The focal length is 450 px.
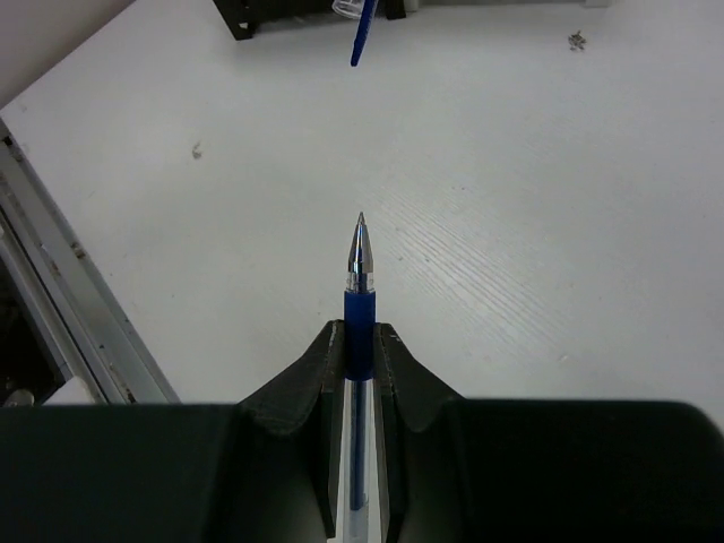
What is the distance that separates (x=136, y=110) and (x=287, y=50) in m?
0.177

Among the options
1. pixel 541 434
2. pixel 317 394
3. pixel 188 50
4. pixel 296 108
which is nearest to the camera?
pixel 541 434

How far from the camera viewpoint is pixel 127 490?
0.100 feet

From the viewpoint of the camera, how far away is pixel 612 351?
0.276 meters

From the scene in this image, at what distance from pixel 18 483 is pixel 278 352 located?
30.4cm

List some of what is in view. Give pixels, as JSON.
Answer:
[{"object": "cap", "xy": [362, 34]}, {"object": "clear-blue pen", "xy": [360, 308]}]

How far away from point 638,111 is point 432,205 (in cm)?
17.2

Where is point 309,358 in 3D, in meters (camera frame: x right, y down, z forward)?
(-0.012, 0.021, 0.108)

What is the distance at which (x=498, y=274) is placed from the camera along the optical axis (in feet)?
1.028

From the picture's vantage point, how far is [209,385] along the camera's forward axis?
0.332 metres

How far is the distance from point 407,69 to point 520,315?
249 mm

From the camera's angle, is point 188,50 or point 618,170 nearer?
point 618,170

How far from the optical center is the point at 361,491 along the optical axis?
0.490 ft

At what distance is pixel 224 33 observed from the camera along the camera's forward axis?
0.492 metres

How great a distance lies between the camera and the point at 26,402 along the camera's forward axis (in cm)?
36.2

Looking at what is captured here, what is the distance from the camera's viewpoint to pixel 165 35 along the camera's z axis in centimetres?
51.7

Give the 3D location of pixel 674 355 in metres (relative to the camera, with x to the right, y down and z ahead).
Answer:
(0.192, 0.052, 0.267)
